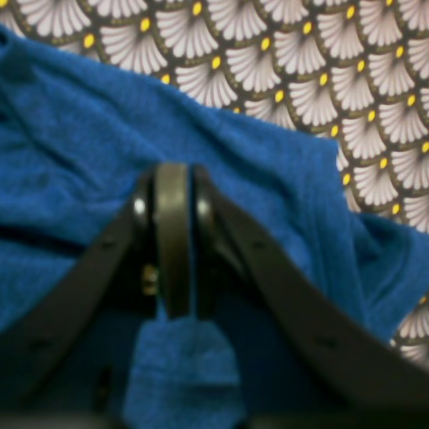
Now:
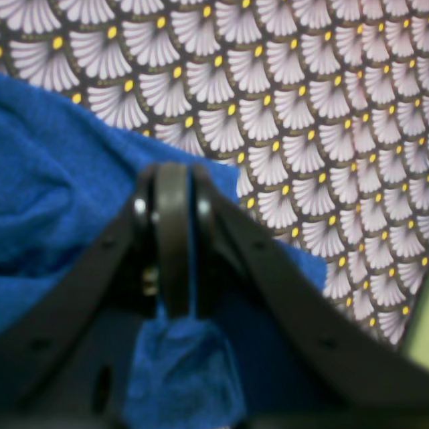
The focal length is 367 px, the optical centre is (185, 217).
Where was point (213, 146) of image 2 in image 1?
[306, 120]
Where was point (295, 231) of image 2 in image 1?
[396, 208]
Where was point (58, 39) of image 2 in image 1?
[145, 20]
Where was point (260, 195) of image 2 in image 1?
[356, 170]
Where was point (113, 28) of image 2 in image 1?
[198, 4]
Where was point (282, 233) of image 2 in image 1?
[382, 210]
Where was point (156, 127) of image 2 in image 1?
[245, 104]
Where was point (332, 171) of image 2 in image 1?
out of view
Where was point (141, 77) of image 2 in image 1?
[228, 53]
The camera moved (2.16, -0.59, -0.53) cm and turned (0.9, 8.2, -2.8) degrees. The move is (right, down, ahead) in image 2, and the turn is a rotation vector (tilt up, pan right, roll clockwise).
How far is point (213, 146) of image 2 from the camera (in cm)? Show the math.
In image 1: (306, 120)
Lens distortion: small
Without the rotation = (306, 120) rotated by (-0.9, -8.2, 2.8) degrees = (254, 134)
Shift in x = 254 - 213 = 41 px
Pixels from centre = 254 - 185 = 69 px
Depth = (focal length × move right - pixels from centre × move ahead) / shift = (367 × 2.16 - 69 × (-0.53)) / 41 = (792.72 - (-36.57)) / 41 = 829.29 / 41 = 20.2 cm
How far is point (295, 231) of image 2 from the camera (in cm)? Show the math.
In image 1: (396, 208)
Lens distortion: small
Without the rotation = (396, 208) rotated by (-0.9, -8.2, 2.8) degrees = (331, 223)
Shift in x = 331 - 295 = 36 px
Pixels from centre = 331 - 185 = 146 px
Depth = (focal length × move right - pixels from centre × move ahead) / shift = (367 × 2.16 - 146 × (-0.53)) / 36 = (792.72 - (-77.38)) / 36 = 870.1 / 36 = 24.2 cm
